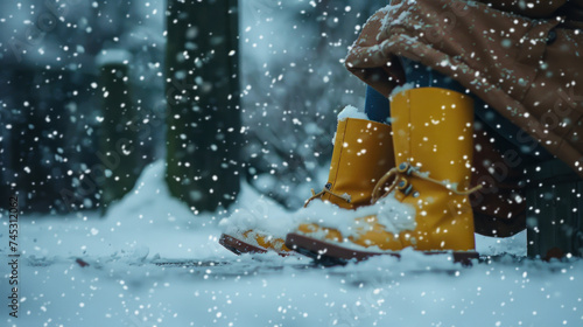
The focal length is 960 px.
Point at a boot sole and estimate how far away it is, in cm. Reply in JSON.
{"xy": [346, 256], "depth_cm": 135.6}
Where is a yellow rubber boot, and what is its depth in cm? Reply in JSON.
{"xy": [414, 183], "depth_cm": 144.5}
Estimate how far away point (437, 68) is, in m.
1.414
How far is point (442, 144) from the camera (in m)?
1.437
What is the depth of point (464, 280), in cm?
126.2
